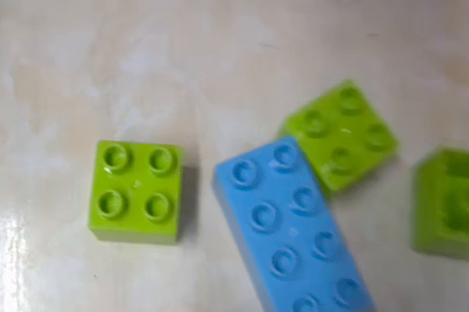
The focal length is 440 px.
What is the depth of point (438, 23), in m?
0.193
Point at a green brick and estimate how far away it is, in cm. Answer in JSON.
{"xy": [137, 180], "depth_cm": 15.5}
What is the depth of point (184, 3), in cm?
19.6
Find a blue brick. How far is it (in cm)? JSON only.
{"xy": [301, 266], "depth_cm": 14.7}
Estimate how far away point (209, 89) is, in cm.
18.6
